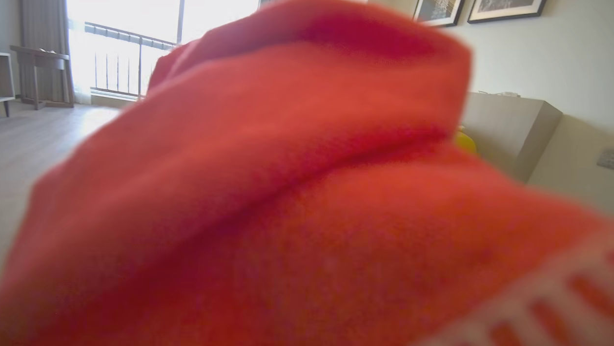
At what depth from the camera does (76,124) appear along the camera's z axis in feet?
6.349

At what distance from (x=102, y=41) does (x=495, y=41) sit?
3.741 metres

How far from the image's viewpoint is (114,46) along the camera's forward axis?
2.725m

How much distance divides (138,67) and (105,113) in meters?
0.809

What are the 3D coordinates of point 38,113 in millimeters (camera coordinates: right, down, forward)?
(-2365, -527, 1993)

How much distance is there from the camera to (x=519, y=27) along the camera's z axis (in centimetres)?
121.0

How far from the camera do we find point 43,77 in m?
2.164

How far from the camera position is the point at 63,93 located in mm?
2329

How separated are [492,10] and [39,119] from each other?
3316 mm

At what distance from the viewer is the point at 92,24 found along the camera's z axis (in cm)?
256.0

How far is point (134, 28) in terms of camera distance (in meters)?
2.780

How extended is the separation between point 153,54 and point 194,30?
23.48 inches

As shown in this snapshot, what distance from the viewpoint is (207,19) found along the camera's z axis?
310.2 cm

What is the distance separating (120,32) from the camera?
2713 millimetres

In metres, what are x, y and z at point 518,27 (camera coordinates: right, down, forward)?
(1.106, -0.761, 1.217)

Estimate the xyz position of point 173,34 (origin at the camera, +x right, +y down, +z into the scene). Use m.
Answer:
(-1.686, -1.751, 2.992)

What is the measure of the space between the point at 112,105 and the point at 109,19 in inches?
38.53

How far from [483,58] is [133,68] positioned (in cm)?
355.6
